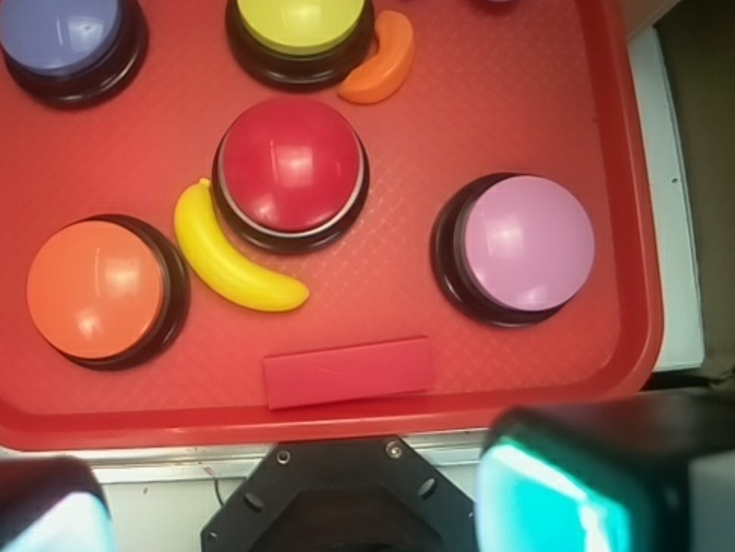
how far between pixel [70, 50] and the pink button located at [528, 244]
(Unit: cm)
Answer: 26.3cm
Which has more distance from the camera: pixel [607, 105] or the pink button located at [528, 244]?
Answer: pixel [607, 105]
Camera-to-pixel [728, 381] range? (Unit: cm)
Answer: 30.4cm
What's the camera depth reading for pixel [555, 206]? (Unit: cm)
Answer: 27.3cm
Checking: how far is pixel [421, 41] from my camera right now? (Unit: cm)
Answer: 31.1cm
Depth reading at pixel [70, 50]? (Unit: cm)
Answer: 24.9cm
